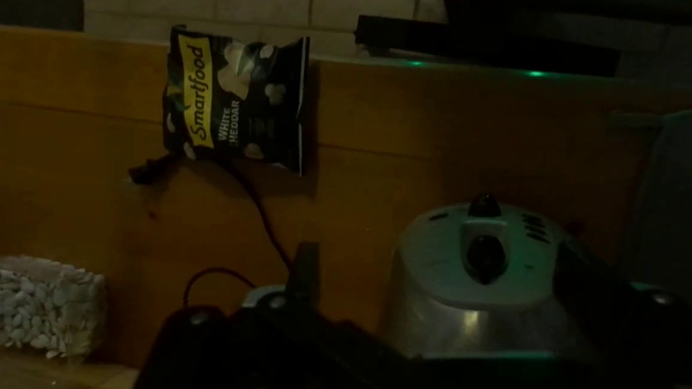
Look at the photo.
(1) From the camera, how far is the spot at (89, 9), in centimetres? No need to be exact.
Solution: Roughly 146 cm.
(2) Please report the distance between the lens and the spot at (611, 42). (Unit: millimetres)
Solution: 1074 mm or so.
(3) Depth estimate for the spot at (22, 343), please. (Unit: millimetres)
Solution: That's 534 mm.
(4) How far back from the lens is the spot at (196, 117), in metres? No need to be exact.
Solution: 0.42 m from the camera.
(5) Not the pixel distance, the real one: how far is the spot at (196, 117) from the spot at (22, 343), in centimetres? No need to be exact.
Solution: Close to 37 cm.
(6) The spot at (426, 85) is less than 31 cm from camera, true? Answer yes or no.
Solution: no
